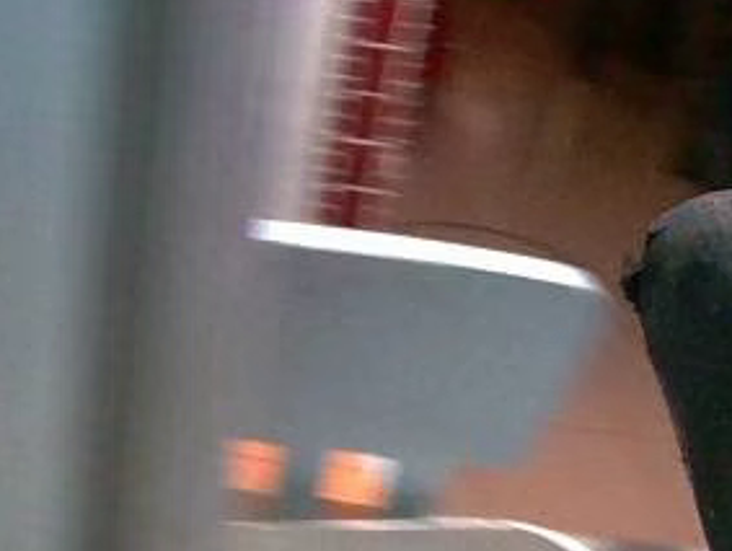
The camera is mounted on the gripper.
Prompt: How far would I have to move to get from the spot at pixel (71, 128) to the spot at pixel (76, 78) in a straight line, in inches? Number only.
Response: 0.4

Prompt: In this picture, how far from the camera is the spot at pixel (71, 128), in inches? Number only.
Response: 7.9

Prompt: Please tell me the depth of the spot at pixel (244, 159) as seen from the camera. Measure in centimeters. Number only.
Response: 20.0

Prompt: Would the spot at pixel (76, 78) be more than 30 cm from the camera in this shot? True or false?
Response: False

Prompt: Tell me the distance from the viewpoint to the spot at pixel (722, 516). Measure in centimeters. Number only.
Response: 9.3

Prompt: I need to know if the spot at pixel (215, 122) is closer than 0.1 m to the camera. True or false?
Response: False

